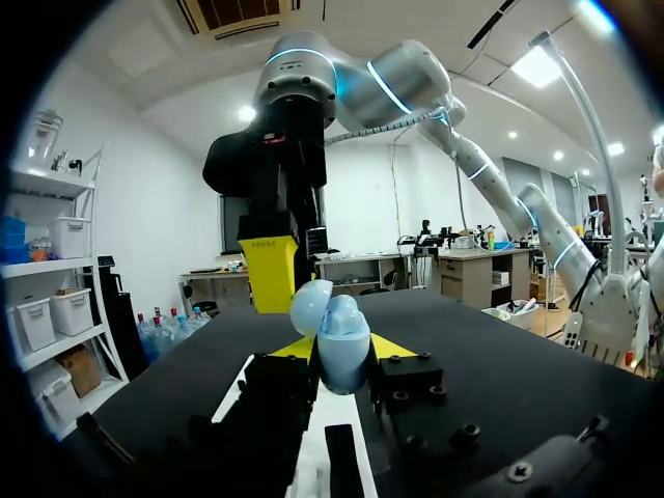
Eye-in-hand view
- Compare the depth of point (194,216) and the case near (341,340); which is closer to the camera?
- The case near (341,340).
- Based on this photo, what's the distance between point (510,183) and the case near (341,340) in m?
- 4.63 metres.
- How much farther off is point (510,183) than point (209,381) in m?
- 2.88 metres.
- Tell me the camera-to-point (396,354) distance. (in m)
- 0.09 metres.
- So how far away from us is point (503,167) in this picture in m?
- 3.09 metres.
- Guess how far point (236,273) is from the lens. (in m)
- 2.16 metres.
